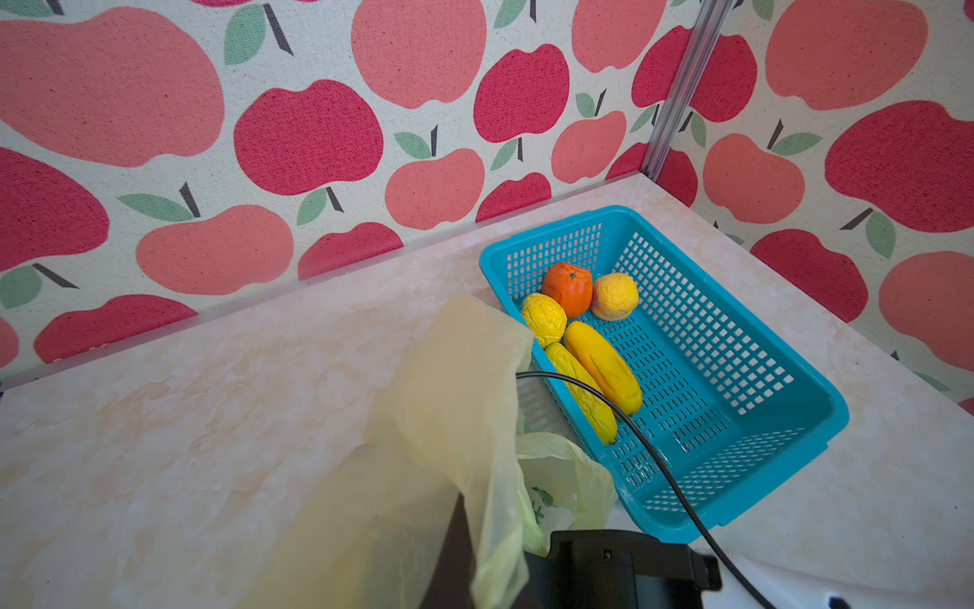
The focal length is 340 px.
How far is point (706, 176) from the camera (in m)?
0.722
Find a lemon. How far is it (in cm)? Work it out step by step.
Location: (543, 313)
Edge pixels: (530, 294), (560, 339)
Apparent span = sqrt((560 - 530)^2 + (339 - 294)^2) = 54 px
True span ≈ 6.8 cm
Depth = focal length * true span / apparent span = 340 * 6.8 / 54 = 42.8 cm
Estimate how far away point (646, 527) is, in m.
0.270
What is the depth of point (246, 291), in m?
0.551
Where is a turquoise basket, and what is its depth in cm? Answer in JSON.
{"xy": [742, 413], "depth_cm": 42.0}
